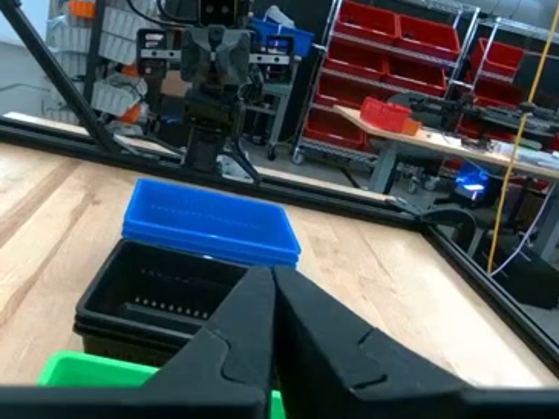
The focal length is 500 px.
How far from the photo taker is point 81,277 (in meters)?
0.41

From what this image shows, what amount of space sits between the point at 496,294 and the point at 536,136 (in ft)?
10.07

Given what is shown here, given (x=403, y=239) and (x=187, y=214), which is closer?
(x=187, y=214)

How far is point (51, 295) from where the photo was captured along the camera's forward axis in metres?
0.38

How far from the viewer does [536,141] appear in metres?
3.26

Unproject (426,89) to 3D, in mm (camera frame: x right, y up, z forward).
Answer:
(1106, 923, 3940)

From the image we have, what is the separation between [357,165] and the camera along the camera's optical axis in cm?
442.5

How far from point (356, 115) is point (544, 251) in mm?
1320

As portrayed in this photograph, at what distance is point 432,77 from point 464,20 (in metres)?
0.52

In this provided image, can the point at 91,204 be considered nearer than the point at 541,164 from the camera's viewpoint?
Yes

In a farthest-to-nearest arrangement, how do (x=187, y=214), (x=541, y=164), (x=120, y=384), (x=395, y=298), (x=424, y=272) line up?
(x=541, y=164) > (x=424, y=272) > (x=395, y=298) > (x=187, y=214) > (x=120, y=384)

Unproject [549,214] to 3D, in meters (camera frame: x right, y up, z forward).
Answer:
(1.465, -0.026, 2.928)

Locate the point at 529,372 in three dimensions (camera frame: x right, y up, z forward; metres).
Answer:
(0.225, -0.149, 0.486)

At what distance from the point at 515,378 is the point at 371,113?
7.261ft

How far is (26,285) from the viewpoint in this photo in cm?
38.1

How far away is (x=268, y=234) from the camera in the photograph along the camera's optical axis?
513 millimetres

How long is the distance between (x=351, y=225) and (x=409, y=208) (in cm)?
13.4

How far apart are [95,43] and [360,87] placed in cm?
239.0

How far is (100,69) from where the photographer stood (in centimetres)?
221.0

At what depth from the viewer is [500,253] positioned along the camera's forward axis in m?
2.91

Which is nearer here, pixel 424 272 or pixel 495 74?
pixel 424 272

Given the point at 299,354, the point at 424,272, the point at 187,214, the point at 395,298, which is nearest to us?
the point at 299,354

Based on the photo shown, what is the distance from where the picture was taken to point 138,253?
1.178 ft
